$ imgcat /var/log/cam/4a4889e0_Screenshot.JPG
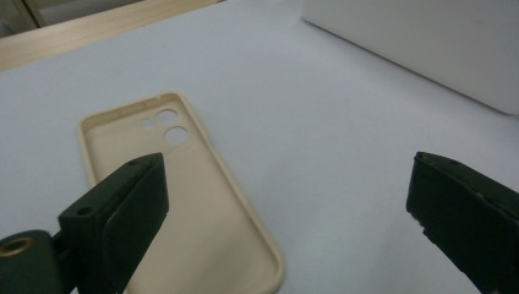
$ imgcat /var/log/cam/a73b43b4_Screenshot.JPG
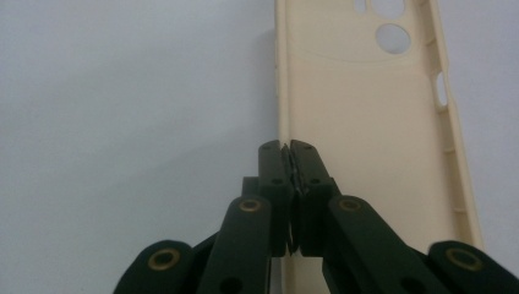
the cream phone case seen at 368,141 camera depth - 0.103 m
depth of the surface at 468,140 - 0.149 m
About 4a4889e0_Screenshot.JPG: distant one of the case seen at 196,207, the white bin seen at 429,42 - the white bin
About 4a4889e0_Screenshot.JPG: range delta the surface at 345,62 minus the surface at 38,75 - 0.061 m
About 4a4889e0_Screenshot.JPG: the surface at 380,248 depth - 0.166 m
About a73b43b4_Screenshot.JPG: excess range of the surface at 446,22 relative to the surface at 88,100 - 0.049 m
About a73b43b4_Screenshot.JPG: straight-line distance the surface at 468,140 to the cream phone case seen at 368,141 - 0.088 m
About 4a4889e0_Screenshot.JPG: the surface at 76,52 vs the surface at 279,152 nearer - the surface at 279,152
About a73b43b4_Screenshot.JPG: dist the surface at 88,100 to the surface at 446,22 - 0.228 m
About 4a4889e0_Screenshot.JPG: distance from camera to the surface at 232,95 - 0.240 m
